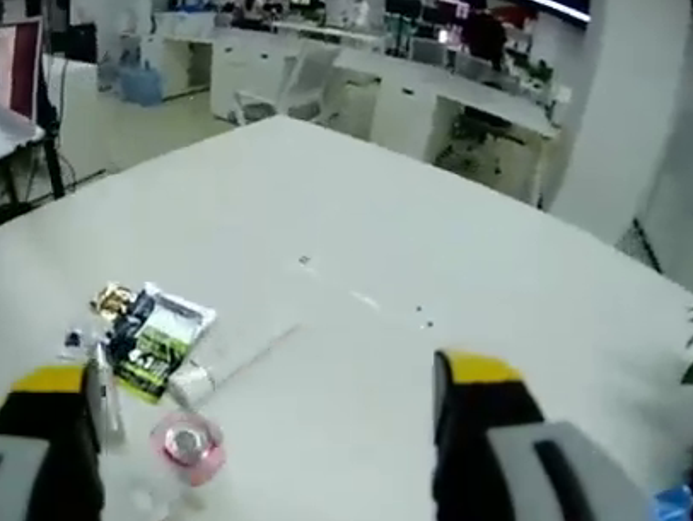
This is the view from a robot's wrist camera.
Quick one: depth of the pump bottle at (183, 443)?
184 millimeters

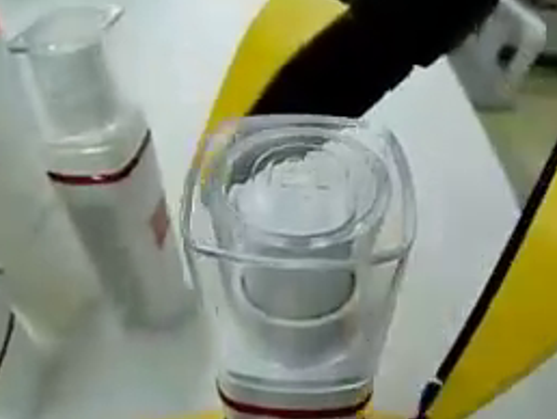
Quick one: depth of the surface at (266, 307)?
63 millimeters

